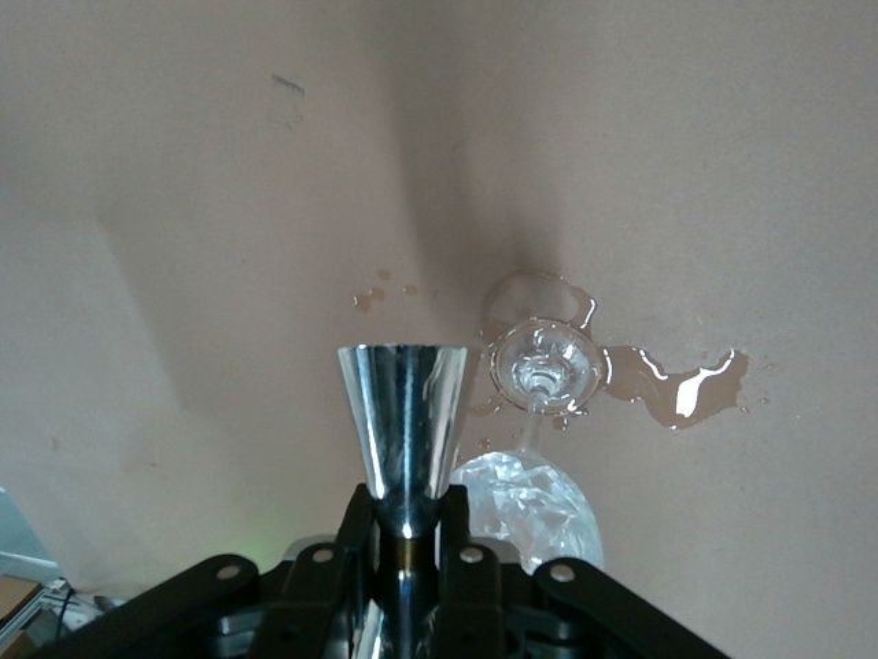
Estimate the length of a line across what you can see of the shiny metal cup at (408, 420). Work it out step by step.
Actual size: about 5.0 cm
Endpoints: (408, 345), (408, 537)
Apparent size = 537 - 345 = 192 px
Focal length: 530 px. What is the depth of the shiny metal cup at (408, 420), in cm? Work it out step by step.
Distance from the camera = focal length * actual size / apparent size = 530 * 5.0 / 192 = 13.8 cm
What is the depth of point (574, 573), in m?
0.109
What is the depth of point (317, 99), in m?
0.287
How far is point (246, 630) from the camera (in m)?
0.107
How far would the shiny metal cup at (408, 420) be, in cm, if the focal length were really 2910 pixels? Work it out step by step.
Distance from the camera = focal length * actual size / apparent size = 2910 * 5.0 / 192 = 75.8 cm
